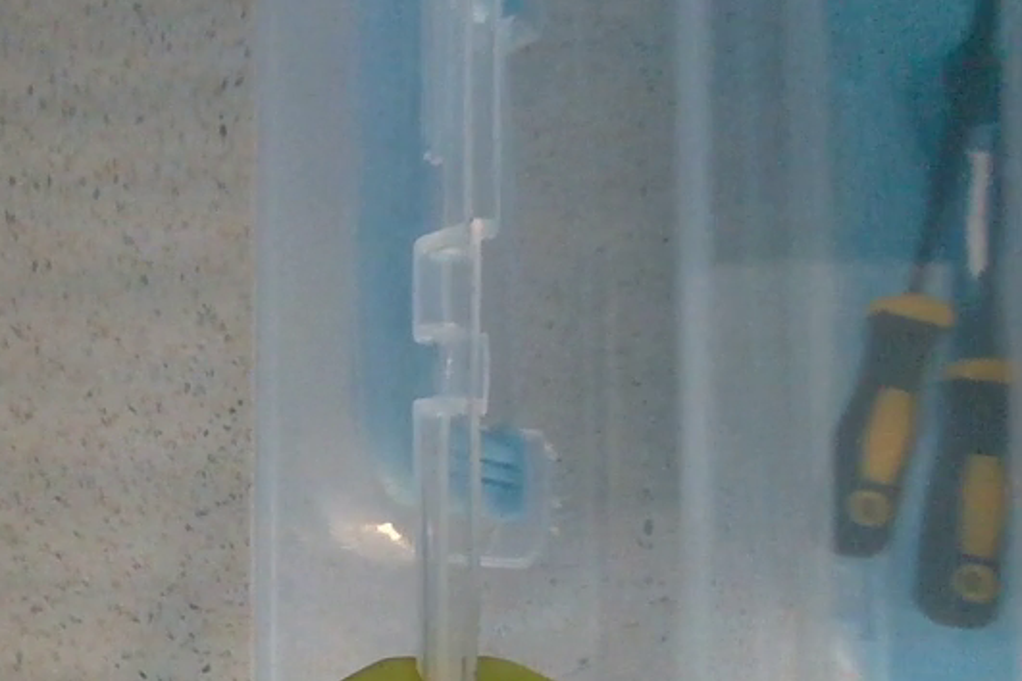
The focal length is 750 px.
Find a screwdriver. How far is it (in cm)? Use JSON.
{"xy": [876, 429], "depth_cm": 26.8}
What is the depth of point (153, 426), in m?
0.311
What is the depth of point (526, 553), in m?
0.287
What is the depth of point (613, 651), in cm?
28.1
